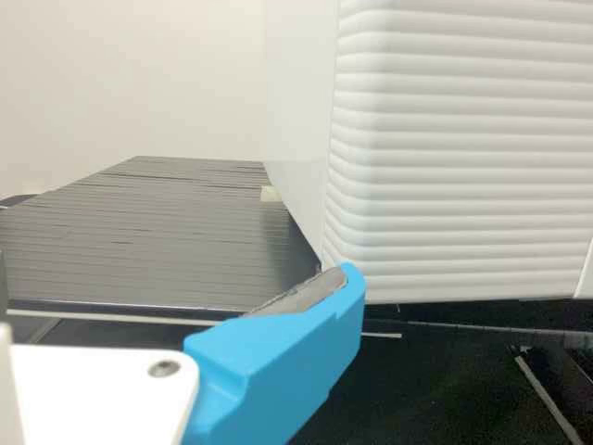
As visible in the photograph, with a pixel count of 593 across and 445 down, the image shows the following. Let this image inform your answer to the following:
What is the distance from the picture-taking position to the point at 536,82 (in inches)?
8.07

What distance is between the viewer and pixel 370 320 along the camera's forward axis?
270mm

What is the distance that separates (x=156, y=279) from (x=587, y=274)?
0.949ft

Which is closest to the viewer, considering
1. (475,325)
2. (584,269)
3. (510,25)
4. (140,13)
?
(510,25)

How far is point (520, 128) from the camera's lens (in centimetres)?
21.1

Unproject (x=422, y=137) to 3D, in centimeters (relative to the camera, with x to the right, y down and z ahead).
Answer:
(6.3, -4.2, 20.7)

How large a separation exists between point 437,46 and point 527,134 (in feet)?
0.219

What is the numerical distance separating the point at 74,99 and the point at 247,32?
1.416ft

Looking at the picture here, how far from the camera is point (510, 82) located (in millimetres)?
204

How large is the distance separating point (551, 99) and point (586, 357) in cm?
32.4

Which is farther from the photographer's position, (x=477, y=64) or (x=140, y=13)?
(x=140, y=13)

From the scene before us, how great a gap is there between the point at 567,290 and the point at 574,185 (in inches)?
2.31

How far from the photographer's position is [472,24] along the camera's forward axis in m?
0.191

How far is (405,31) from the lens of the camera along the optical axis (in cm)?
18.8

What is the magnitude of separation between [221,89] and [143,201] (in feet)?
1.604

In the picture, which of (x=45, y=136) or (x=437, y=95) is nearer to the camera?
(x=437, y=95)

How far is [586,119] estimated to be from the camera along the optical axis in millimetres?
211

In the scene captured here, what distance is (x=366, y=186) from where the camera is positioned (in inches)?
8.36

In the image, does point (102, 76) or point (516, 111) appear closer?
point (516, 111)

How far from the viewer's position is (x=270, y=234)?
452 millimetres

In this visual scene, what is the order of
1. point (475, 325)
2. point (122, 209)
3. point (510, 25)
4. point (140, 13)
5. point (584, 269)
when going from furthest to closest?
1. point (140, 13)
2. point (122, 209)
3. point (475, 325)
4. point (584, 269)
5. point (510, 25)

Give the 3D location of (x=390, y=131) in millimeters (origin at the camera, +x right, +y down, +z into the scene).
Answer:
(46, -44, 203)

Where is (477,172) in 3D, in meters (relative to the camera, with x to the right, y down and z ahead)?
(0.093, -0.025, 0.214)
